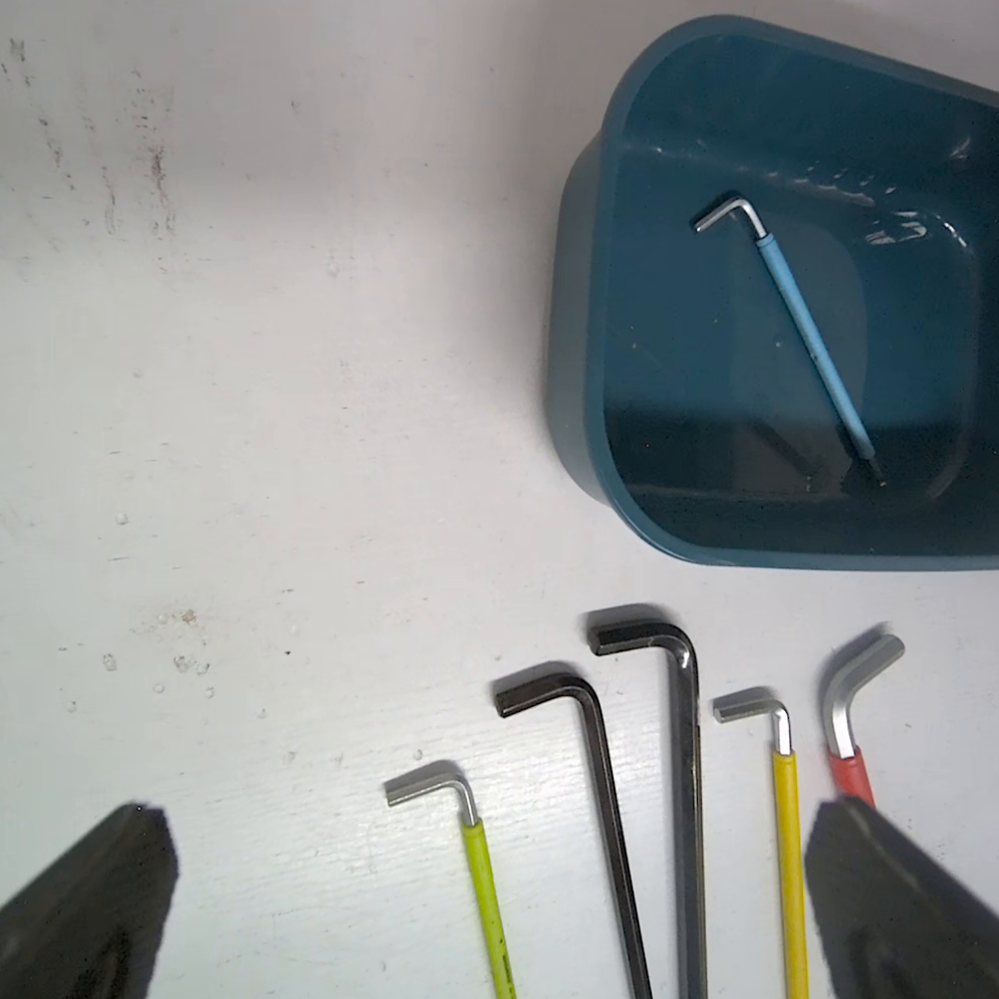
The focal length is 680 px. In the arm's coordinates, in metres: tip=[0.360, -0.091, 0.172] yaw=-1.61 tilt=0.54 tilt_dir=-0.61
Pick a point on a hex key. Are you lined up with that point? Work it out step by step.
Hex key: at (549, 686)
Going straight down, the gripper lands at: (360, 587)
Gap right in the image ≈ 0.072 m
Gap up in the image ≈ -0.039 m
Image right, in the arm's axes = (cos(yaw), sin(yaw)) = (cos(-1.61), sin(-1.61)) = (-0.039, -0.999)
Image up, in the arm's axes = (-sin(yaw), cos(yaw)) = (0.999, -0.039)
Move = gap right × image right + gap up × image up = 0.072 × (-0.039, -0.999) + (-0.039) × (0.999, -0.039) = (-0.042, -0.070) m
Goal = tip + move = (0.360, -0.091) + (-0.042, -0.070) = (0.318, -0.161) m
Distance to move = √((-0.042)² + (-0.070)²) = 0.082 m
Lined up (within 0.02 m)? 0.082 ≥ 0.02, so no
